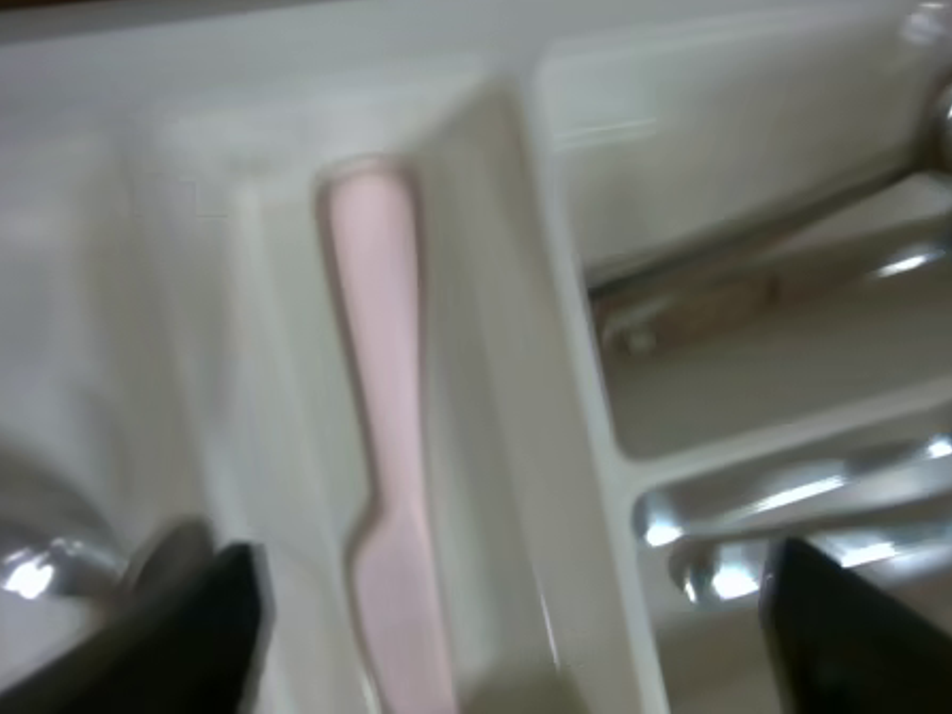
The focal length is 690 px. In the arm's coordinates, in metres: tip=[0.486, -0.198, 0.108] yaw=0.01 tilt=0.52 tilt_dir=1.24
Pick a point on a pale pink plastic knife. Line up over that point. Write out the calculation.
Pale pink plastic knife: at (380, 437)
Going straight down, the gripper lands at: (447, 457)
Gap right in the picture ≈ -0.019 m
Gap up in the picture ≈ 0.006 m
Picture right, in the arm's axes = (cos(yaw), sin(yaw)) = (cos(0.01), sin(0.01)) = (1.000, 0.010)
Picture up, in the arm's axes = (-sin(yaw), cos(yaw)) = (-0.010, 1.000)
Move = gap right × picture right + gap up × picture up = -0.019 × (1.000, 0.010) + 0.006 × (-0.010, 1.000) = (-0.019, 0.006) m
Target = tip + move = (0.486, -0.198) + (-0.019, 0.006) = (0.467, -0.192) m
Length of the move = √((-0.019)² + 0.006²) = 0.01992 m
Already lined up (within 0.02 m)? 0.01992 < 0.02, so yes
